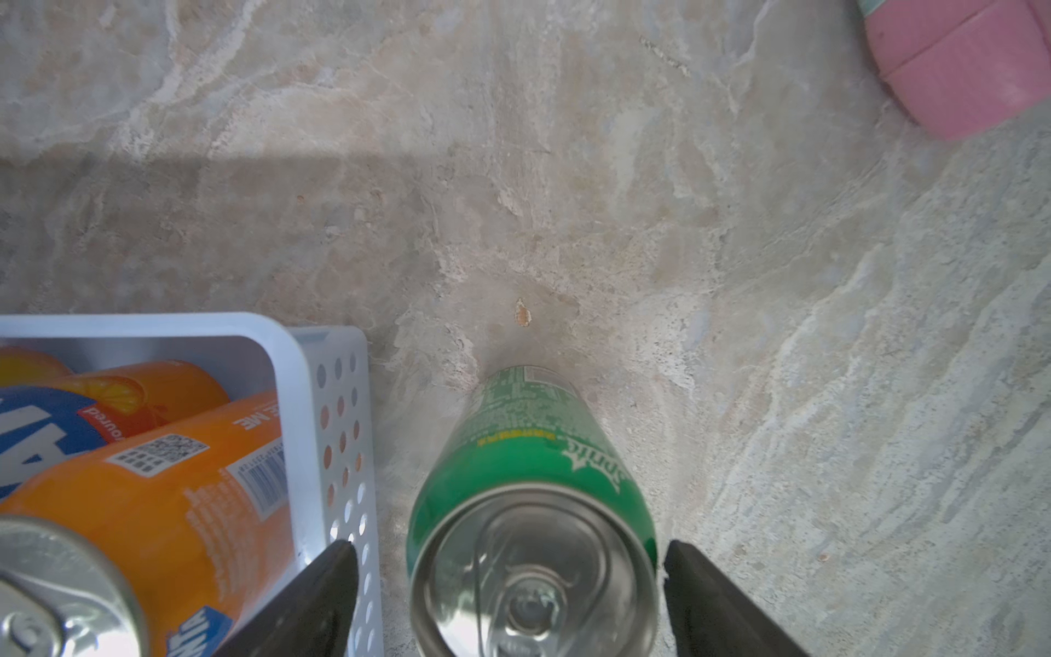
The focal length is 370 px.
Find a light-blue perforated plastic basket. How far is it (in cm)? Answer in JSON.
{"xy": [335, 433], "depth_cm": 13.7}
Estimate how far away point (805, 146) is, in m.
0.171
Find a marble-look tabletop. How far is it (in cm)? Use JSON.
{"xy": [568, 199], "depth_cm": 17.9}
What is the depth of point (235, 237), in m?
0.188
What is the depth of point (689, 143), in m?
0.173
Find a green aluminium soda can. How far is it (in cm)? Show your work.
Location: (529, 455)
Opposite edges: (412, 511), (649, 511)
Size in pixels = 649 - 412 = 237 px
Actual size ≈ 5.6 cm
Distance from the camera = focal length × actual size / size in pixels = 370 × 5.6 / 237 = 8.7 cm
